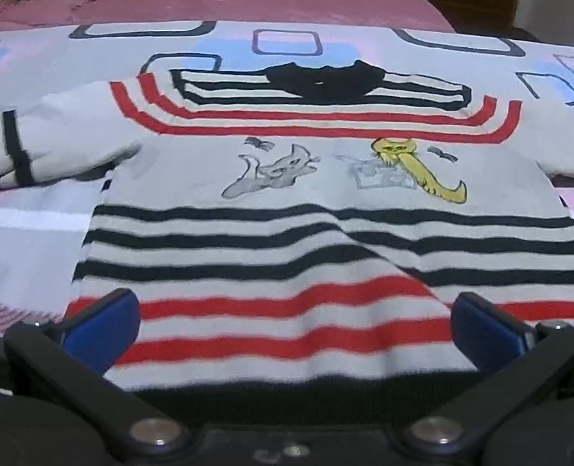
> What depth would a depth sensor at the camera report for the surface at column 22, row 147?
43.3 cm
> Estimate the distance between the camera and the surface at column 512, row 175.
44.9 cm
> distance camera the striped sweater seen at column 335, row 233
34.9 cm
